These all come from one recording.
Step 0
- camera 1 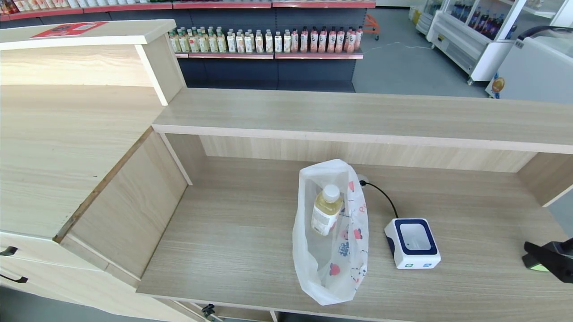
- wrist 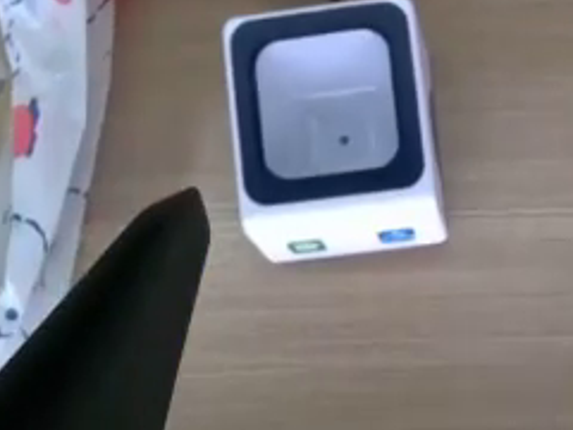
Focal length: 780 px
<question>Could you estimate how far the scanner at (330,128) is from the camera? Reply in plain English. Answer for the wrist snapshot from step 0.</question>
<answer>The distance between the lens and the scanner at (330,128) is 369 mm.</answer>
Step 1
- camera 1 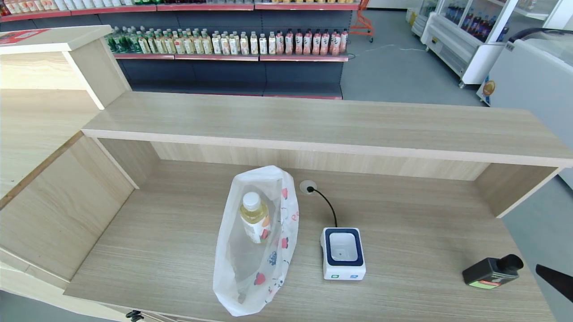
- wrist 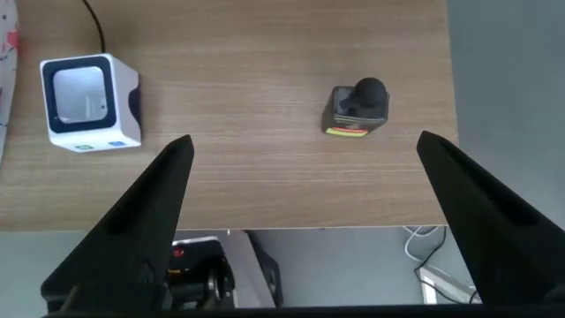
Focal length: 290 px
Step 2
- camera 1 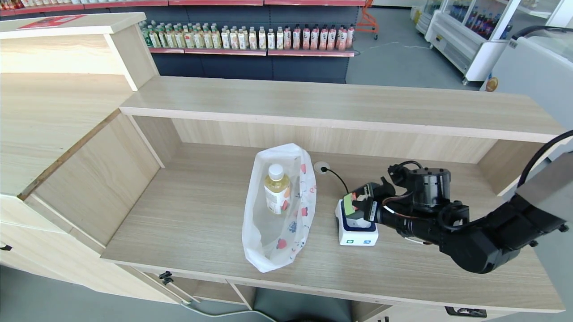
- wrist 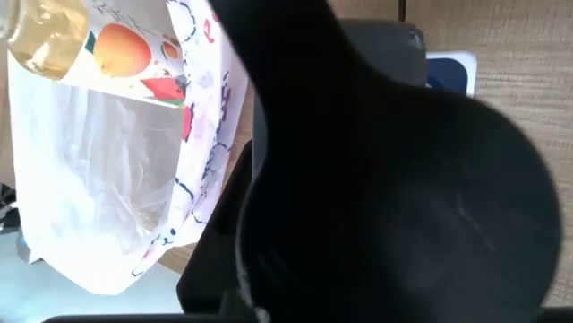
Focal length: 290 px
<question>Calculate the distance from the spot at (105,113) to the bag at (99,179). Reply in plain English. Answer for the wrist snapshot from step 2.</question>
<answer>The vector from the spot at (105,113) to the bag at (99,179) has a length of 67 mm.</answer>
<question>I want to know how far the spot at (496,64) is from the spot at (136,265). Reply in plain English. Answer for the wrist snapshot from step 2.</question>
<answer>In the real scene, the spot at (496,64) and the spot at (136,265) are separated by 318 mm, point to point.</answer>
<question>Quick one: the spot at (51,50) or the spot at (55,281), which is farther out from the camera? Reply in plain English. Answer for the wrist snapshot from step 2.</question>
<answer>Seen from the camera, of the spot at (55,281) and the spot at (51,50) the further one is the spot at (55,281).</answer>
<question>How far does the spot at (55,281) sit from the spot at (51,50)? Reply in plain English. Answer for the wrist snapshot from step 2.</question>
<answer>A straight line from the spot at (51,50) to the spot at (55,281) would be 1991 mm long.</answer>
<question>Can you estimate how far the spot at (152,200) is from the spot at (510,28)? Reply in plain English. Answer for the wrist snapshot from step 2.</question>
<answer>A string stretched from the spot at (510,28) to the spot at (152,200) would measure 354 mm.</answer>
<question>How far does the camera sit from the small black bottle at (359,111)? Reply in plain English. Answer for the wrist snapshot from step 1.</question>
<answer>The distance between the lens and the small black bottle at (359,111) is 309 mm.</answer>
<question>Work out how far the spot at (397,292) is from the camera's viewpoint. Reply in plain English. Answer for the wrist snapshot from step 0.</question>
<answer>The z-distance from the camera to the spot at (397,292) is 401 mm.</answer>
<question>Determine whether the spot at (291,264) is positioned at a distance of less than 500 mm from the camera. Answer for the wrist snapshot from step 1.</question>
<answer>No.</answer>
